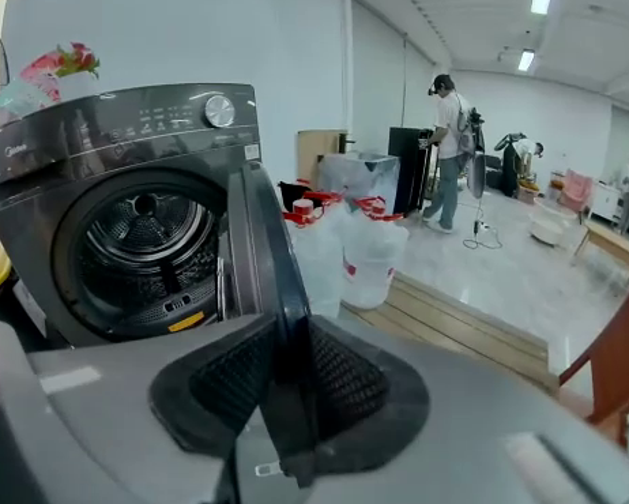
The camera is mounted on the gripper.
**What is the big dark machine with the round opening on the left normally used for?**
Doing laundry

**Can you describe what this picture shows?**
A gripper is in front of a dark front-loading machine with its door open, with clear plastic bags and people wearing backpacks in a bright white room behind.

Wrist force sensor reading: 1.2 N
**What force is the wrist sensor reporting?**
The wrist sensor is reporting 1.2 N.

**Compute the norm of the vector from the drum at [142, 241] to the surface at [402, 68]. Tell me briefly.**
Approximately 355.7 centimetres.

